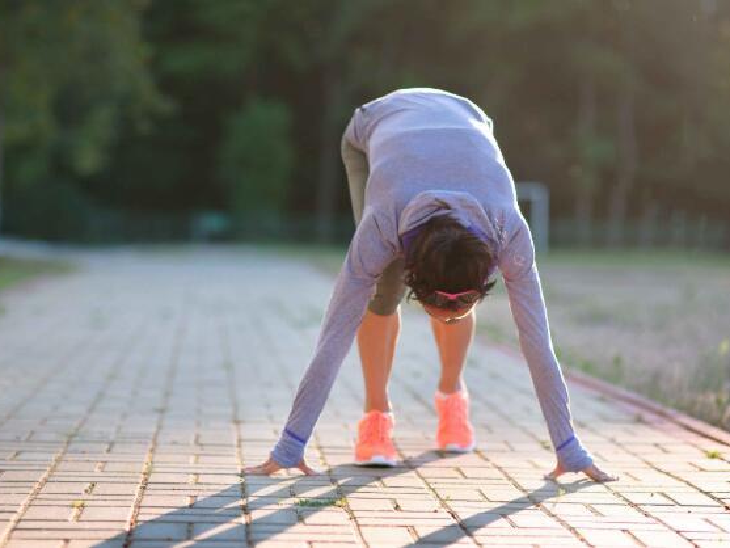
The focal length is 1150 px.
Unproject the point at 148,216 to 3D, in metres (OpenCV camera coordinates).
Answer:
(-9.05, -2.39, 47.96)

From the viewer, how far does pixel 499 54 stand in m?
45.1

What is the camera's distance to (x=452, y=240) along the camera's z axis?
373 centimetres

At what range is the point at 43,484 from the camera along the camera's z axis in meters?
4.09

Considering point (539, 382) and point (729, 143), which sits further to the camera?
point (729, 143)

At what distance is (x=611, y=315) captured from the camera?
41.8ft

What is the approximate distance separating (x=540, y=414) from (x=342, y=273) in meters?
2.39

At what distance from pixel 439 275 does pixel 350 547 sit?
3.03 ft

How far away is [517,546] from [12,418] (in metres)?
3.06

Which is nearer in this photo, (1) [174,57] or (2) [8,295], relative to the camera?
(2) [8,295]

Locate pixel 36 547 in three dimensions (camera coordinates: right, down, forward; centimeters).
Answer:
(-93, 78, 325)

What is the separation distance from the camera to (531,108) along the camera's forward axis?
47121 millimetres

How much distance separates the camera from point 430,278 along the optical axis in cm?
375

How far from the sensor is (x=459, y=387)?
509 cm

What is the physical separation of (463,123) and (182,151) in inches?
1854

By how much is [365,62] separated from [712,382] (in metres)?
39.1

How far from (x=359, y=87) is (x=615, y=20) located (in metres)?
10.3

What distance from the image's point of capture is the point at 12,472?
429 cm

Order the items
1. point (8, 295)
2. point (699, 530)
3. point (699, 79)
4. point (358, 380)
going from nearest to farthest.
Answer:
1. point (699, 530)
2. point (358, 380)
3. point (8, 295)
4. point (699, 79)

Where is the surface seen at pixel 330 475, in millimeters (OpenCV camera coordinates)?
(-132, 777, 4429)

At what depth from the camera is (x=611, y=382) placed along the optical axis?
7385 millimetres

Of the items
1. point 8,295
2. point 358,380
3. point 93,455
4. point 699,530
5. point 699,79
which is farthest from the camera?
point 699,79

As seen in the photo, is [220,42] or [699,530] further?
[220,42]
